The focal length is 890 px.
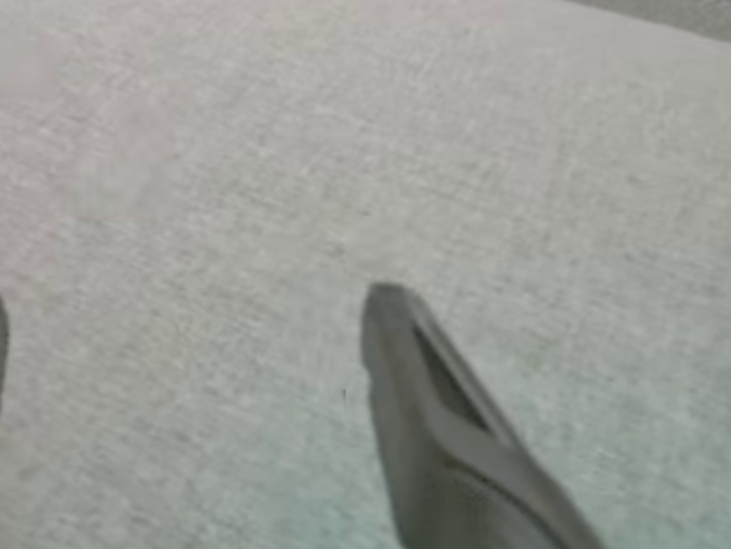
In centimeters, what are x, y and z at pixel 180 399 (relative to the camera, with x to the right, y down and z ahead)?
(-2.8, 1.9, 13.6)

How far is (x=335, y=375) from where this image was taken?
145 mm

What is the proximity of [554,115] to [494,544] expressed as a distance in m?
0.159

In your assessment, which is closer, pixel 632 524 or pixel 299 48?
pixel 632 524

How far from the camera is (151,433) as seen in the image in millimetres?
130

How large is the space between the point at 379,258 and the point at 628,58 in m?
0.122

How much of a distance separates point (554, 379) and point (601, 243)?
0.040m

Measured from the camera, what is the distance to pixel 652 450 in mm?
147

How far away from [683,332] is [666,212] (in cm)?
3.6

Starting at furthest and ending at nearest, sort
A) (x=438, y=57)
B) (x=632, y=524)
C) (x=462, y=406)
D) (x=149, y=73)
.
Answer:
1. (x=438, y=57)
2. (x=149, y=73)
3. (x=632, y=524)
4. (x=462, y=406)

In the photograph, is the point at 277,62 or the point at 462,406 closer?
the point at 462,406

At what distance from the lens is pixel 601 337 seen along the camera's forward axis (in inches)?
6.43

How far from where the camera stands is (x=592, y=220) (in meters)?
0.189

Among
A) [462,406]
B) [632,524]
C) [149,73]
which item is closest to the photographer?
[462,406]

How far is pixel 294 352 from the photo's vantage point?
0.481 ft

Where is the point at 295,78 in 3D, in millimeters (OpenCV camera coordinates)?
(-17, -46, 213)

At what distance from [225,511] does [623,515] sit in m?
0.056

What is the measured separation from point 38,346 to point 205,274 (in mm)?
33

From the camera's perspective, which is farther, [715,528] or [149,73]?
[149,73]

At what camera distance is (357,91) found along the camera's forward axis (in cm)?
21.4

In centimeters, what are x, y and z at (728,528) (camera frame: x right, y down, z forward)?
(5.0, 3.6, 14.0)

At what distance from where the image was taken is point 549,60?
244mm

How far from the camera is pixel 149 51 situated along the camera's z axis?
0.211 meters
